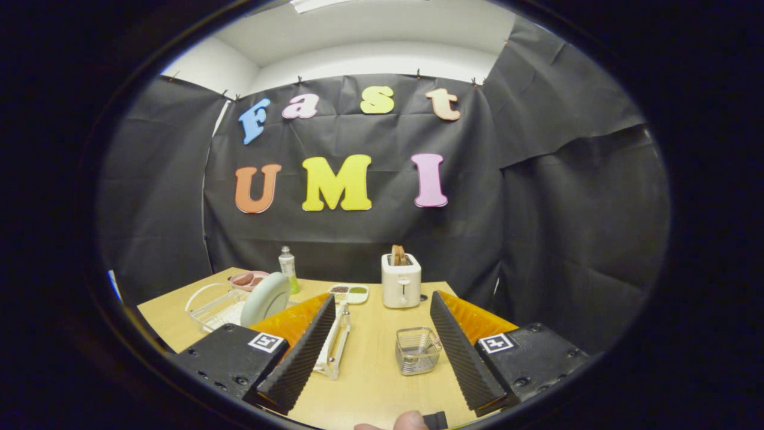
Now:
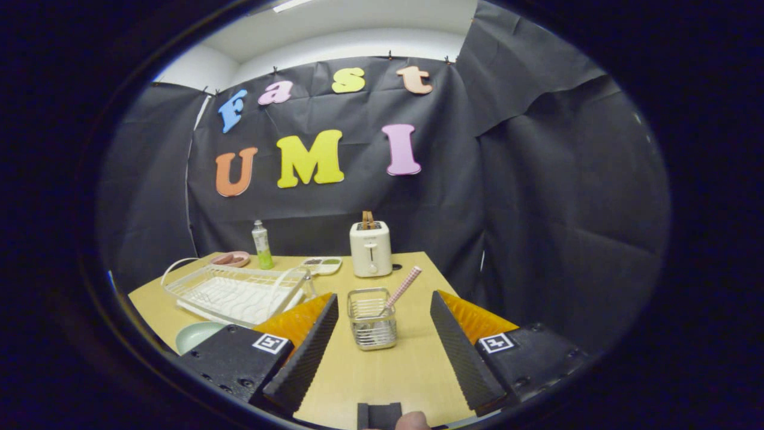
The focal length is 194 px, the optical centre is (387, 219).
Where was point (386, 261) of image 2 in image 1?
[416, 295]
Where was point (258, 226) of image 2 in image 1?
[285, 252]
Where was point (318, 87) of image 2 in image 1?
[346, 105]
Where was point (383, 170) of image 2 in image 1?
[411, 201]
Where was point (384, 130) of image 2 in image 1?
[413, 158]
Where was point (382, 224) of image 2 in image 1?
[411, 259]
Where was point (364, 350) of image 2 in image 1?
[405, 375]
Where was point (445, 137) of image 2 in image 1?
[471, 168]
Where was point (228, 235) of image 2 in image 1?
[247, 251]
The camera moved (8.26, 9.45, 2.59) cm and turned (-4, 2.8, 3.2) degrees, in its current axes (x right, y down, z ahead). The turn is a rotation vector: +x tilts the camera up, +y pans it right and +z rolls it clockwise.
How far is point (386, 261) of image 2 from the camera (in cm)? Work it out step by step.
Match in image 1: (416, 295)
Lens distortion: too large to triangulate
Depth by eye ≈ 58.4 cm
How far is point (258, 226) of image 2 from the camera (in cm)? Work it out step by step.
Match in image 1: (285, 252)
Lens distortion: too large to triangulate
Depth by eye ≈ 63.8 cm
